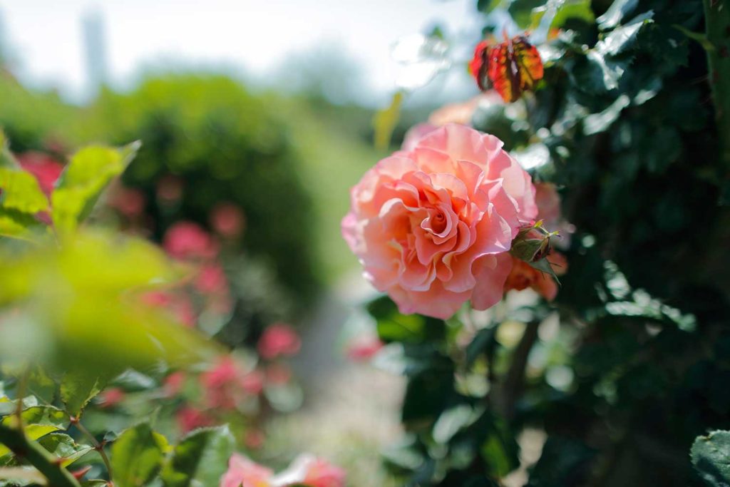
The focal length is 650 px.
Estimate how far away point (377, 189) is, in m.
0.308
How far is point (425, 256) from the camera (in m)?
0.298
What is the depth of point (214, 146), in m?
1.586
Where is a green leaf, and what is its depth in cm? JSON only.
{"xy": [87, 182], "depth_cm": 27.3}
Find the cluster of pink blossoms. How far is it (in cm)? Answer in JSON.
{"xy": [443, 221], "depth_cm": 30.2}
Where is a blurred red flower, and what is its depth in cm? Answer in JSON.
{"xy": [189, 242], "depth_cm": 110.7}
